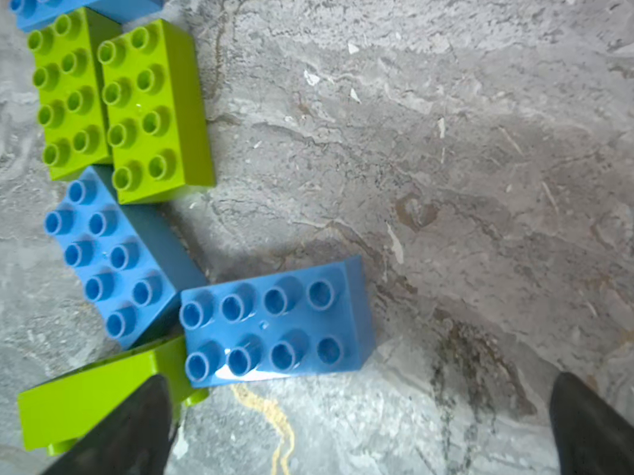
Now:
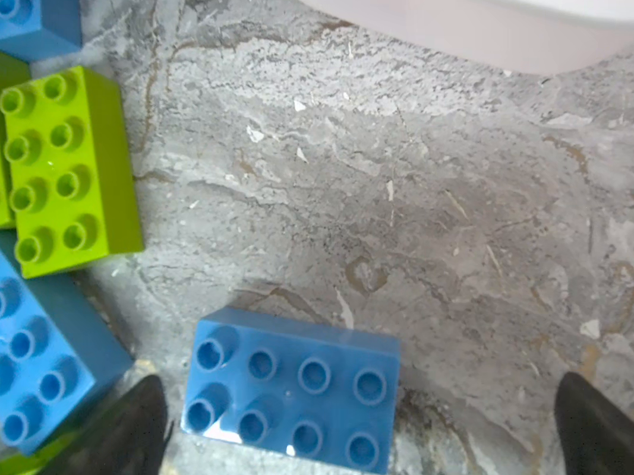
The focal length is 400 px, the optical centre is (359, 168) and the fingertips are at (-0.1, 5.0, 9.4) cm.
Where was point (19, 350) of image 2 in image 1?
[117, 261]
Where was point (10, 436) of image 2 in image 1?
[112, 332]
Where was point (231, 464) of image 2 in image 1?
[290, 378]
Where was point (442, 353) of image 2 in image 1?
[492, 289]
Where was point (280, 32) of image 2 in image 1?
out of view
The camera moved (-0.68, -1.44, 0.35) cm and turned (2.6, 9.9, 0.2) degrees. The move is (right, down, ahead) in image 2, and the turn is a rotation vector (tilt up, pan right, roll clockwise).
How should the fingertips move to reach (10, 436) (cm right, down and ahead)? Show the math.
Same point in image 1: (112, 332)
Lens distortion: small
Corrected for the turn = (112, 332) rotated by (-2.6, -9.9, -0.2) degrees = (-3, 380)
Shift in y = 380 - 436 = -56 px
Pixels from centre = 380 - 168 = 212 px
Depth = (focal length * move down - pixels from centre * move ahead) / shift = (400 * (-1.44) - 212 * 0.35) / (-56) = (-576 - 74.2) / (-56) = -650.2 / (-56) = 11.6 cm
Right of the camera ~ -10.1 cm
Down from the camera ~ 7.3 cm
Offset = (right, down, depth) - fingertips = (-10.1, 7.3, 11.6) - (-0.1, 5.0, 9.4) = (-10.0, 2.3, 2.2) cm
Between the fingers? no
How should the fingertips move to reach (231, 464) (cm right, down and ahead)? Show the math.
Same point in image 1: (290, 378)
Lens distortion: small
Corrected for the turn = (290, 378) rotated by (-2.6, -9.9, -0.2) degrees = (214, 413)
Shift in y = 413 - 464 = -51 px
Pixels from centre = 413 - 168 = 245 px
Depth = (focal length * move down - pixels from centre * move ahead) / shift = (400 * (-1.44) - 245 * 0.35) / (-51) = (-576 - 85.75) / (-51) = -661.75 / (-51) = 13.0 cm
Right of the camera ~ -4.1 cm
Down from the camera ~ 9.0 cm
Offset = (right, down, depth) - fingertips = (-4.1, 9.0, 13.0) - (-0.1, 5.0, 9.4) = (-4.0, 4.0, 3.6) cm
Between the fingers? no
